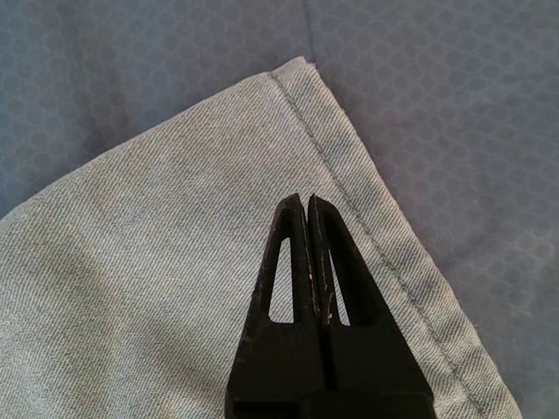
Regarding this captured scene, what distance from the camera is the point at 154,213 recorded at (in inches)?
6.09

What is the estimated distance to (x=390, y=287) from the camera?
0.520 ft

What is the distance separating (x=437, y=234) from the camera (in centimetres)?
15.8

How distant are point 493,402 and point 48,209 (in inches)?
7.94

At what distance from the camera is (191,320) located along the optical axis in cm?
16.0

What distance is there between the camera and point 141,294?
0.158m

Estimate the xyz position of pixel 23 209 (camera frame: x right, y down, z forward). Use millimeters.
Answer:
(-107, 0, 154)

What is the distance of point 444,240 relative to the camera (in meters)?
0.158

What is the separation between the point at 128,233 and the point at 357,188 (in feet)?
0.318

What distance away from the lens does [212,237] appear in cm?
15.7

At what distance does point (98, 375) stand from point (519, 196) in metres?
0.193

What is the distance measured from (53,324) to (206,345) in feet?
0.208

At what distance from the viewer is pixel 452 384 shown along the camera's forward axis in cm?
15.8

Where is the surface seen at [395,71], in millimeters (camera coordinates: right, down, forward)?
(47, -57, 155)

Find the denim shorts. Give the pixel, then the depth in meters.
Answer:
(131, 244), 0.156 meters
